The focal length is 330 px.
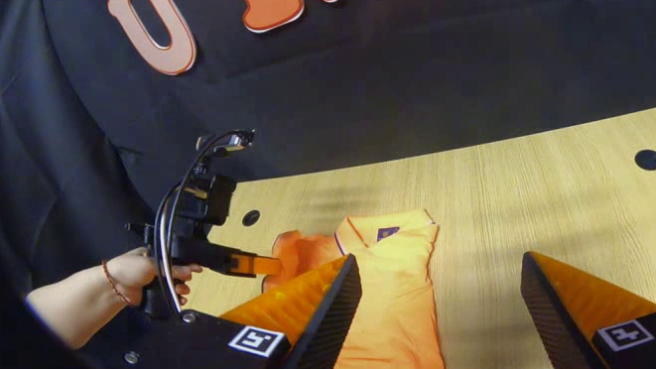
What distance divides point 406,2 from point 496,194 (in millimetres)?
361

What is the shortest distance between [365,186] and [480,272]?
31.5 centimetres

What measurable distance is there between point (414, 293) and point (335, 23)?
1.470 ft

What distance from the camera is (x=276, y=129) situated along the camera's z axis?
67.5 cm

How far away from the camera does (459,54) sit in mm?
401

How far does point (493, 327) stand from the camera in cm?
31.5

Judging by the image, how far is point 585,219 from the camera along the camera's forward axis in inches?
13.01

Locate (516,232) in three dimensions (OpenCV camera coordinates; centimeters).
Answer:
(25.5, 8.7, 38.9)

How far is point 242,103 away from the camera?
63.4 centimetres

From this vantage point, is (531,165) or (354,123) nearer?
(531,165)

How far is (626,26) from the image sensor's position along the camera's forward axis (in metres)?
0.24

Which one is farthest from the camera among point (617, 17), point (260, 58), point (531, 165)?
point (260, 58)

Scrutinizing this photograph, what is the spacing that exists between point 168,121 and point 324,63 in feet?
1.69

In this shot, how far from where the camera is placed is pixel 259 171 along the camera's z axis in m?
0.84

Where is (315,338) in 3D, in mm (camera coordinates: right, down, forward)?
(-9, 59, 97)

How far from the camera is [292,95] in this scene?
57.6 centimetres

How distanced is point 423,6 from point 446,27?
49 millimetres

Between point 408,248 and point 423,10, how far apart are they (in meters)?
0.39

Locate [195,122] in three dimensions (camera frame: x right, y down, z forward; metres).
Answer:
(-0.342, -0.152, 0.741)

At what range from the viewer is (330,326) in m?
0.11

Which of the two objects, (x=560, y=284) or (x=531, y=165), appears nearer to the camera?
(x=560, y=284)

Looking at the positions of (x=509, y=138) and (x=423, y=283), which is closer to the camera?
(x=423, y=283)

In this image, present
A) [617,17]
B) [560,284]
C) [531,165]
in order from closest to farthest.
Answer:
[560,284], [617,17], [531,165]
